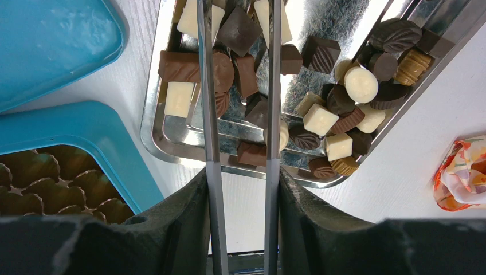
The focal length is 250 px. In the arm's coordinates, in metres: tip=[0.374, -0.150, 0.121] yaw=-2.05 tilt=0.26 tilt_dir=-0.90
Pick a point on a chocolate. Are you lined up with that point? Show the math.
Chocolate: at (321, 51)
Spot straight below the gripper: (231, 90)
Gap right in the picture ≈ 0.075 m
Gap up in the picture ≈ 0.039 m
Picture right, in the arm's axes = (cos(yaw), sin(yaw)) = (cos(-2.05), sin(-2.05)) = (-0.461, -0.887)
Picture up, in the arm's axes = (-sin(yaw), cos(yaw)) = (0.887, -0.461)
Move = gap right × picture right + gap up × picture up = 0.075 × (-0.461, -0.887) + 0.039 × (0.887, -0.461) = (0.000, -0.085) m
New position = tip + move = (0.374, -0.150) + (0.000, -0.085) = (0.374, -0.235) m
Length of the move = √(0.000² + (-0.085)²) = 0.085 m
Lined up (within 0.02 m)? 0.085 ≥ 0.02, so no
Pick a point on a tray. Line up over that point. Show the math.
Tray: at (341, 21)
Spot straight below the gripper: (231, 90)
Gap right in the picture ≈ 0.096 m
Gap up in the picture ≈ 0.059 m
Picture right, in the arm's axes = (cos(yaw), sin(yaw)) = (cos(-2.05), sin(-2.05)) = (-0.461, -0.887)
Picture up, in the arm's axes = (-sin(yaw), cos(yaw)) = (0.887, -0.461)
Move = gap right × picture right + gap up × picture up = 0.096 × (-0.461, -0.887) + 0.059 × (0.887, -0.461) = (0.008, -0.112) m
New position = tip + move = (0.374, -0.150) + (0.008, -0.112) = (0.382, -0.262) m
Length of the move = √(0.008² + (-0.112)²) = 0.112 m
Lined up to begin with (within 0.02 m)? 0.112 ≥ 0.02, so no
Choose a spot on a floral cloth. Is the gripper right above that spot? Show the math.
Floral cloth: at (459, 179)
Spot straight below the gripper: (231, 90)
Gap right in the picture ≈ 0.292 m
Gap up in the picture ≈ -0.132 m
Picture right, in the arm's axes = (cos(yaw), sin(yaw)) = (cos(-2.05), sin(-2.05)) = (-0.461, -0.887)
Picture up, in the arm's axes = (-sin(yaw), cos(yaw)) = (0.887, -0.461)
Move = gap right × picture right + gap up × picture up = 0.292 × (-0.461, -0.887) + (-0.132) × (0.887, -0.461) = (-0.252, -0.198) m
New position = tip + move = (0.374, -0.150) + (-0.252, -0.198) = (0.122, -0.348) m
Length of the move = √((-0.252)² + (-0.198)²) = 0.320 m
Lined up (within 0.02 m)? 0.320 ≥ 0.02, so no
